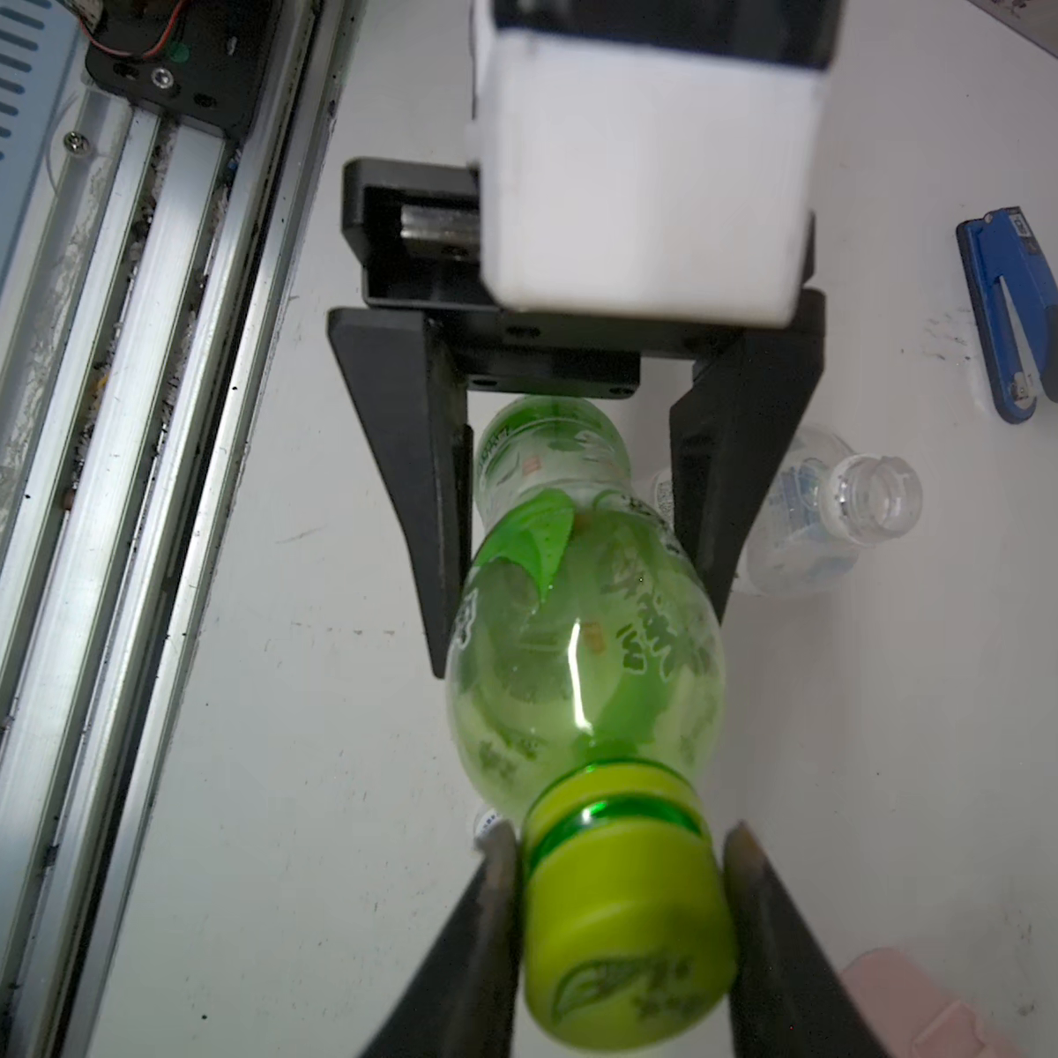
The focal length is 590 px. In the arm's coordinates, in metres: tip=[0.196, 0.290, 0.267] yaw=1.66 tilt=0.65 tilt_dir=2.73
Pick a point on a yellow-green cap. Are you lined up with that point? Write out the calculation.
Yellow-green cap: pixel (627, 927)
Going straight down, the gripper lands at: (616, 864)
Gap right in the image ≈ -0.007 m
Gap up in the image ≈ 0.003 m
Image right, in the arm's axes = (cos(yaw), sin(yaw)) = (cos(1.66), sin(1.66)) = (-0.089, 0.996)
Image up, in the arm's axes = (-sin(yaw), cos(yaw)) = (-0.996, -0.089)
Move = gap right * image right + gap up * image up = -0.007 * (-0.089, 0.996) + 0.003 * (-0.996, -0.089) = (-0.002, -0.007) m
Target = tip + move = (0.196, 0.290) + (-0.002, -0.007) = (0.194, 0.283) m
Length of the move = sqrt((-0.002)^2 + (-0.007)^2) = 0.007 m
Lined up (within 0.02 m)? 0.007 < 0.02, so yes
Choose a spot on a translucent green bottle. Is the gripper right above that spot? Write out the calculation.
Translucent green bottle: pixel (585, 641)
Going straight down, the gripper lands at: (616, 864)
Gap right in the image ≈ -0.004 m
Gap up in the image ≈ 0.032 m
Image right, in the arm's axes = (cos(yaw), sin(yaw)) = (cos(1.66), sin(1.66)) = (-0.089, 0.996)
Image up, in the arm's axes = (-sin(yaw), cos(yaw)) = (-0.996, -0.089)
Move = gap right * image right + gap up * image up = -0.004 * (-0.089, 0.996) + 0.032 * (-0.996, -0.089) = (-0.032, -0.007) m
Target = tip + move = (0.196, 0.290) + (-0.032, -0.007) = (0.164, 0.283) m
Length of the move = sqrt((-0.032)^2 + (-0.007)^2) = 0.033 m
Lined up (within 0.02 m)? 0.033 >= 0.02, so no
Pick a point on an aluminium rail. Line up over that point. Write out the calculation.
Aluminium rail: pixel (61, 512)
Going straight down, the gripper lands at: (616, 864)
Gap right in the image ≈ -0.194 m
Gap up in the image ≈ 0.074 m
Image right, in the arm's axes = (cos(yaw), sin(yaw)) = (cos(1.66), sin(1.66)) = (-0.089, 0.996)
Image up, in the arm's axes = (-sin(yaw), cos(yaw)) = (-0.996, -0.089)
Move = gap right * image right + gap up * image up = -0.194 * (-0.089, 0.996) + 0.074 * (-0.996, -0.089) = (-0.056, -0.200) m
Target = tip + move = (0.196, 0.290) + (-0.056, -0.200) = (0.140, 0.090) m
Length of the move = sqrt((-0.056)^2 + (-0.200)^2) = 0.208 m
Lined up to begin with (within 0.02 m)? 0.208 >= 0.02, so no
